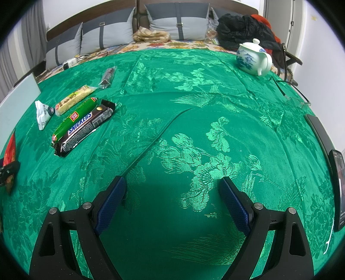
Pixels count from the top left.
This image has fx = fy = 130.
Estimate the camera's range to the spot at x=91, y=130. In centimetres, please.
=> 15.8 centimetres from the camera.
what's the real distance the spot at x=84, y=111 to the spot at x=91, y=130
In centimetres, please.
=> Approximately 4.0 centimetres.
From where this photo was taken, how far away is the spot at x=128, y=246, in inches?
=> Estimated at 3.2 inches.
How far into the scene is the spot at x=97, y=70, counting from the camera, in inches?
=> It's about 12.3 inches away.
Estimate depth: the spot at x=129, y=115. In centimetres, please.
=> About 17.6 centimetres.
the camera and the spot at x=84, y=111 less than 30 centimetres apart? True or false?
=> True
